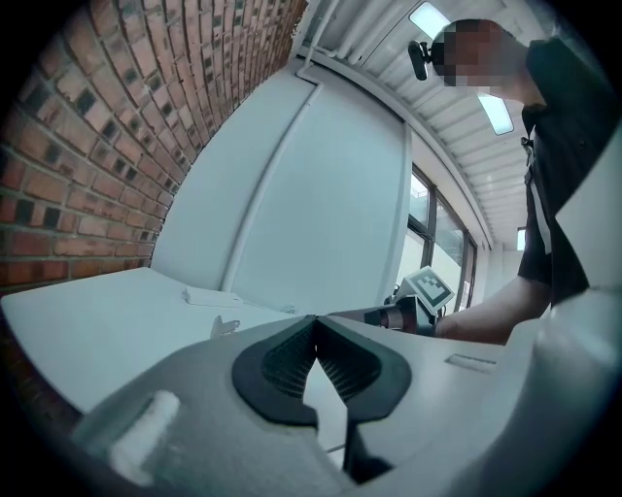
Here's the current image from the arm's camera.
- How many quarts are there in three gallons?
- 12 quarts
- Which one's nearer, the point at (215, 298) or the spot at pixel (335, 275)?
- the point at (215, 298)
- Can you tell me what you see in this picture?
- A fisheye view past dark gripper jaws shows a white table, a brick wall beside a pale wall, and a person in dark clothes with a blurred face standing on the right.
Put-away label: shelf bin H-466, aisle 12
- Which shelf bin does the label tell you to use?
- Bin H-466
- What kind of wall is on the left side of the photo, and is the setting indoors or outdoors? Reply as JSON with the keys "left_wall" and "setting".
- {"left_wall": "brick", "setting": "indoors"}
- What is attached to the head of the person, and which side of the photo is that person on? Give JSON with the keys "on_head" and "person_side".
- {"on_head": "a small black device", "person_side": "right"}
